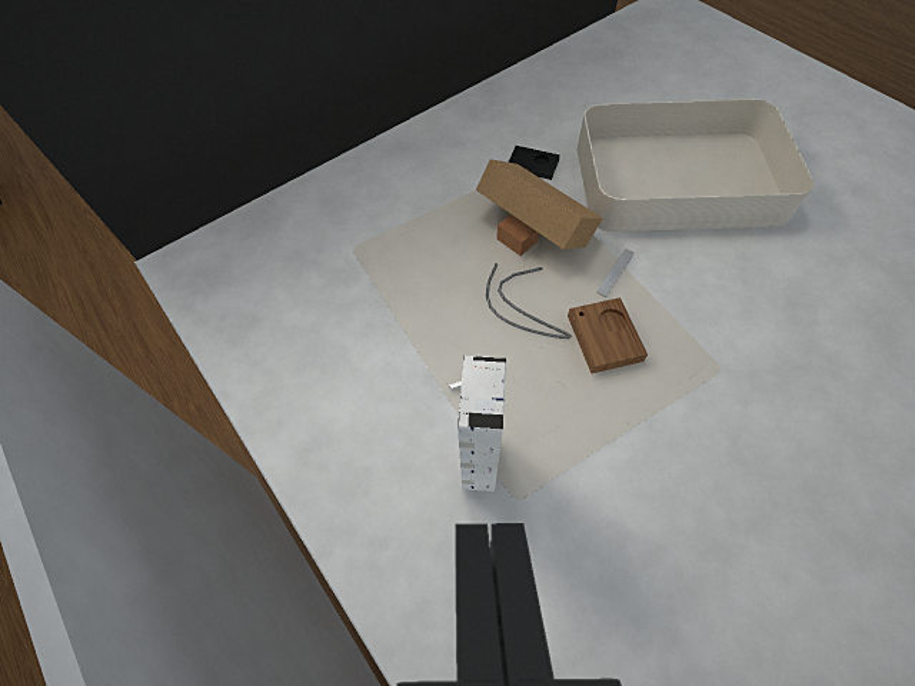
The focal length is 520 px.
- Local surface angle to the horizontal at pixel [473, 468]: 90°
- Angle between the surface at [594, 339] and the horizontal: 0°
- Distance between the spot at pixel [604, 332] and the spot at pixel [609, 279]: 0.09m
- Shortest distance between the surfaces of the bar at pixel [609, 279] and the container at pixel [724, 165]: 0.03m
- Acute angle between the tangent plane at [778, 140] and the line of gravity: 0°
